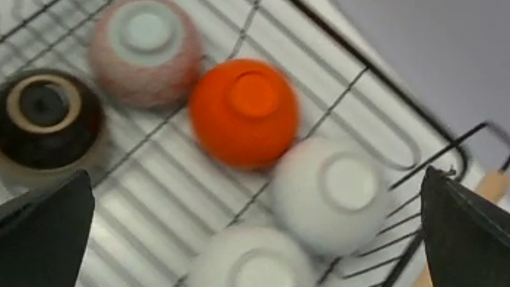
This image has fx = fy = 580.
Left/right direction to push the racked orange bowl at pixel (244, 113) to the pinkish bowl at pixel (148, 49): left.
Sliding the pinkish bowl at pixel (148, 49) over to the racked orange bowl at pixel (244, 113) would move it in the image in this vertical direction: down.
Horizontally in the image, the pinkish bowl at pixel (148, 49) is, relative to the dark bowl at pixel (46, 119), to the right.
